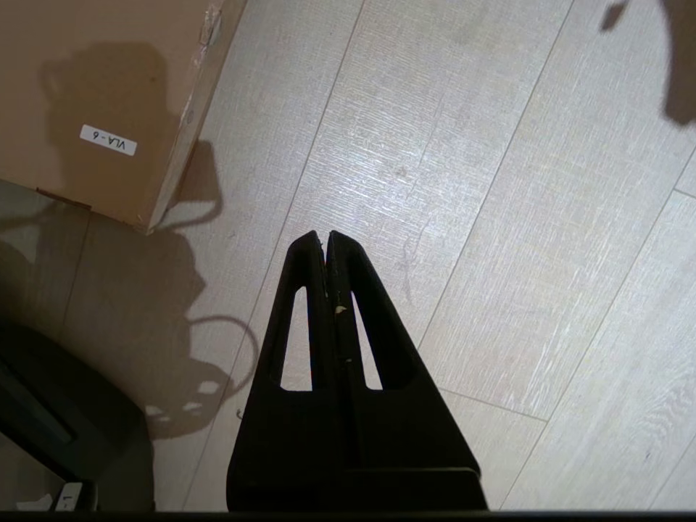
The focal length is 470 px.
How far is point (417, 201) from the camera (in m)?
0.49
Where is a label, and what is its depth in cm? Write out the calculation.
Location: (109, 140)
Edges: (80, 130), (136, 150)
Size in the image = √((136 − 80)² + (150 − 130)²) = 59 px
Actual size ≈ 4.1 cm
Depth = focal length × actual size ÷ size in the image = 470 × 4.1 ÷ 59 = 32.7 cm
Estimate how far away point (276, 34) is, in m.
0.45
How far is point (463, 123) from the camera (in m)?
0.47
